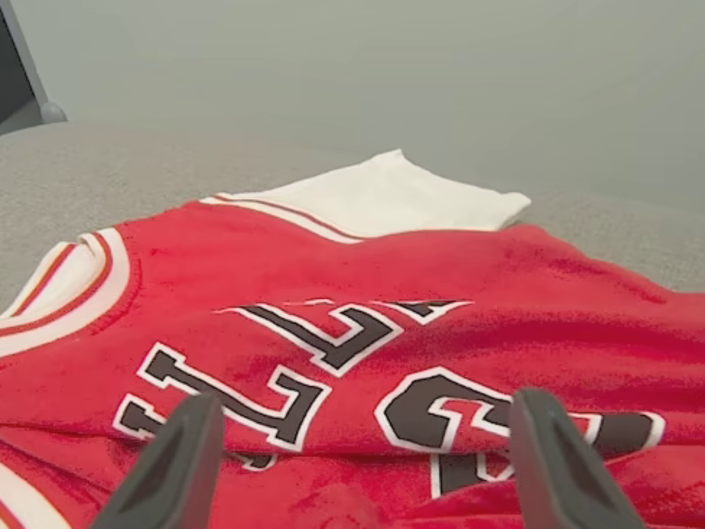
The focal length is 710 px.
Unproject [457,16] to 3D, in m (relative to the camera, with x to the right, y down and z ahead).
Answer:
(0.090, -0.212, 0.643)

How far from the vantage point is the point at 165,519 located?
7.8 centimetres

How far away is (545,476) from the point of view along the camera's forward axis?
85 mm

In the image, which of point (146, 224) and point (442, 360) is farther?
point (146, 224)

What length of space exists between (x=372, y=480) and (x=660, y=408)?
0.292ft

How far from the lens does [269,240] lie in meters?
0.326

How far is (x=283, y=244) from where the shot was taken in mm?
319

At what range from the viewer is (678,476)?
175 millimetres

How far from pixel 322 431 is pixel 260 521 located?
0.110ft

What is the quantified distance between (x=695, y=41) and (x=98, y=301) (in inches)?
19.22

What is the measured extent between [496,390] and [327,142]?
0.599 metres

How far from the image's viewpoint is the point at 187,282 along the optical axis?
0.301 meters

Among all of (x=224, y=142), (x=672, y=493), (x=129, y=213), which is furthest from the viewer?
(x=224, y=142)

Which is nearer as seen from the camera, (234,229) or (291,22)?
(234,229)

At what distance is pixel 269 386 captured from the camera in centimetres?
22.4

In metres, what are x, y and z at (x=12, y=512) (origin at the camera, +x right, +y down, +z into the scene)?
(-0.098, 0.071, 0.199)

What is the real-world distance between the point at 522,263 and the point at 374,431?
4.10 inches

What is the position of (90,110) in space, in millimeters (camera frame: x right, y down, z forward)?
(-341, -198, 959)

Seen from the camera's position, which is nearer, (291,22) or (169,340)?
(169,340)

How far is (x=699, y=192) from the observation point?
611 mm

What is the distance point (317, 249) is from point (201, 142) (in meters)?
0.228

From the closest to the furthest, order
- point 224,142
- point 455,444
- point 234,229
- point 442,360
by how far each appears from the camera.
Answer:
point 455,444 < point 442,360 < point 234,229 < point 224,142

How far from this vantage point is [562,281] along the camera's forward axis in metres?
0.270
